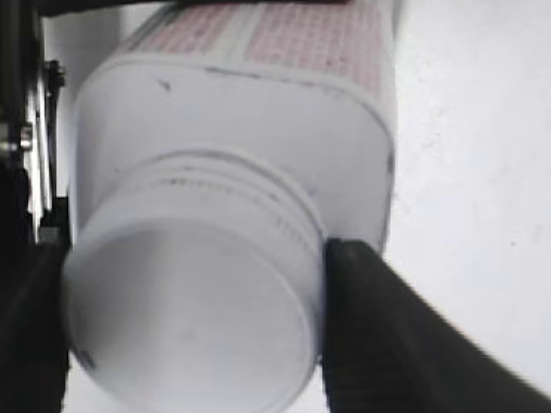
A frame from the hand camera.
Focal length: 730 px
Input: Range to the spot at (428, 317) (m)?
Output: 0.096
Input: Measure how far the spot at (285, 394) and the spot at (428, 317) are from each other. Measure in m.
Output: 0.023
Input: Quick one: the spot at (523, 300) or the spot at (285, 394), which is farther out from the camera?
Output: spot at (523, 300)
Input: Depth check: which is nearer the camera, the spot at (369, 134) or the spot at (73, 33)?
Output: spot at (369, 134)
